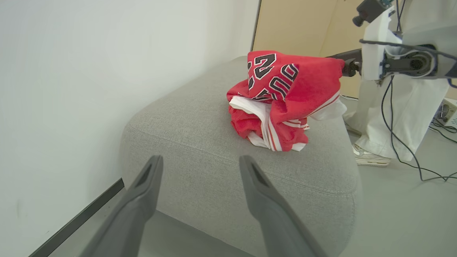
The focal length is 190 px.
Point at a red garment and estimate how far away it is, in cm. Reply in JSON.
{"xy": [292, 82], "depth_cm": 30.6}
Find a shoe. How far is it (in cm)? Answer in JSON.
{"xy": [367, 159], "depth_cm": 84.9}
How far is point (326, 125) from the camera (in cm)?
43.5
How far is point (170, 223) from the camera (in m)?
0.583
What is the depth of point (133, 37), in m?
0.522
